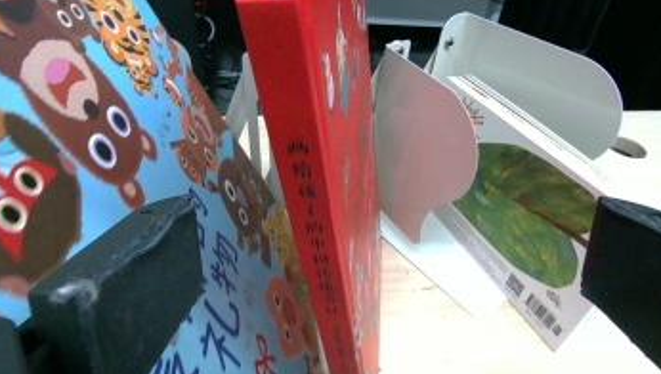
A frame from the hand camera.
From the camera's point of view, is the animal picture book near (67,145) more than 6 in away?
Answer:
No
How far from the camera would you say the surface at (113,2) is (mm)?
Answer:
Close to 171 mm.
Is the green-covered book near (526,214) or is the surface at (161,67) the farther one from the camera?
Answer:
Looks like the green-covered book near (526,214).
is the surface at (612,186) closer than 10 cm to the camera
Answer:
No
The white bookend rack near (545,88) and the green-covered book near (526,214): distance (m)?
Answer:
Straight line: 0.091 m.
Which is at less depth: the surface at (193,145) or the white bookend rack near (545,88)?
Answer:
The surface at (193,145) is closest.
